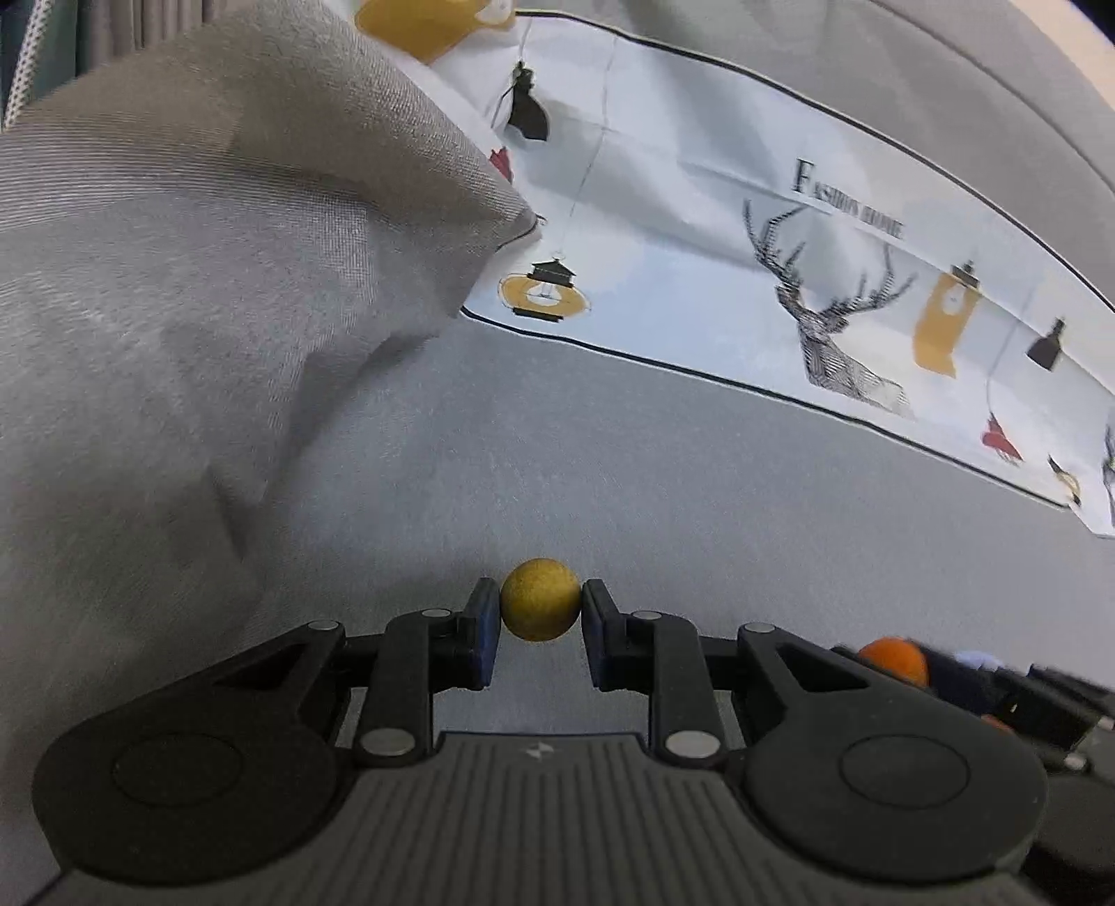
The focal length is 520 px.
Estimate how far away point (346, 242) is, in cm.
15.9
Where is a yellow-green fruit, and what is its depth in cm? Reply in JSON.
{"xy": [540, 599], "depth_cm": 14.4}
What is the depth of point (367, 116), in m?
0.117
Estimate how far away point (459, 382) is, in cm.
29.0
